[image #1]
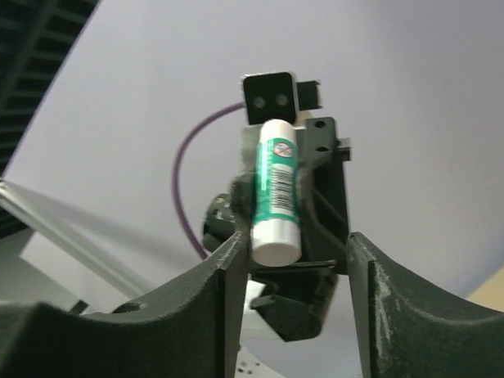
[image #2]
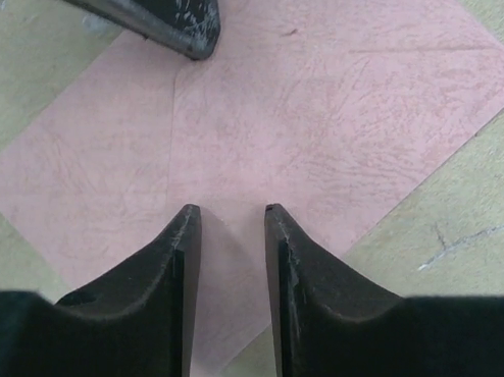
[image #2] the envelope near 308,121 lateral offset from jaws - 1.0 inches to the right.
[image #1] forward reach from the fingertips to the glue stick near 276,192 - 0.9 inches.
